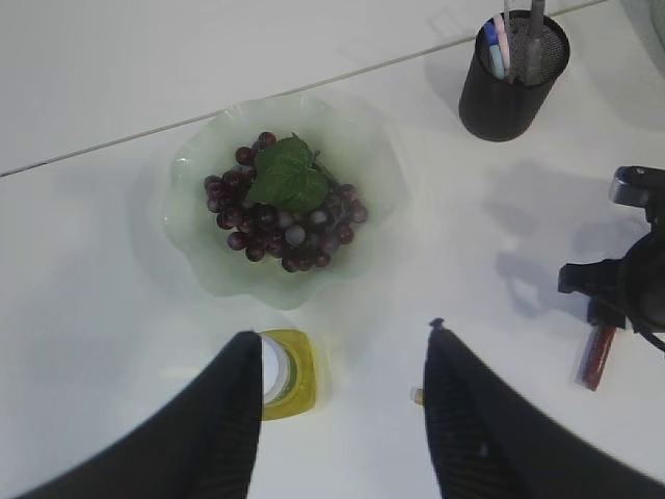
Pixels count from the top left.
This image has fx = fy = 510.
<question>What's the range from the camera to the spot at 491,219? A rough figure will do. Use a full sentence.</question>
<answer>In this image, the depth of the spot at 491,219 is roughly 524 millimetres.</answer>
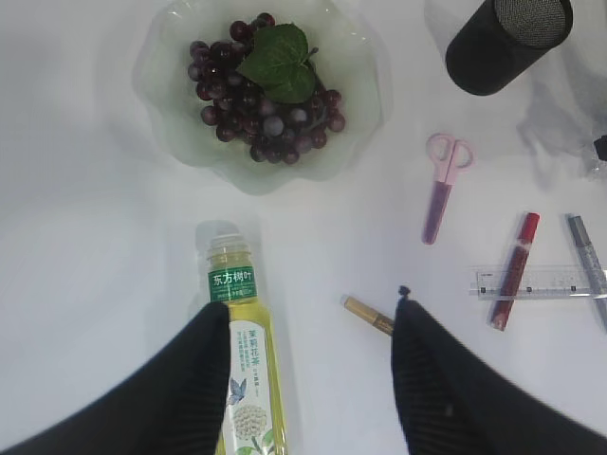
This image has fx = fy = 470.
<question>What's the range from the camera to the spot at 112,306? A rough figure will do. Use a full sentence.</question>
<answer>In this image, the depth of the spot at 112,306 is roughly 432 millimetres.</answer>
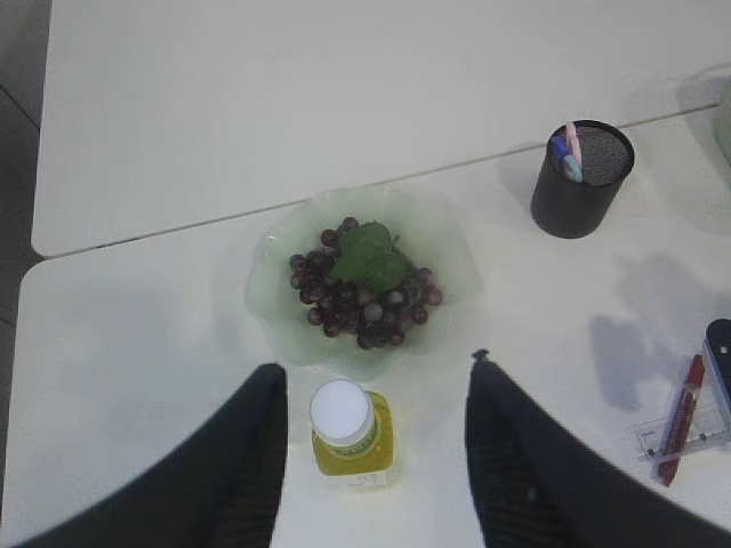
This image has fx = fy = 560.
<question>What's the range from the camera to the spot at 195,330? A rough figure will do. Use a full sentence.</question>
<answer>In this image, the depth of the spot at 195,330 is roughly 612 millimetres.</answer>
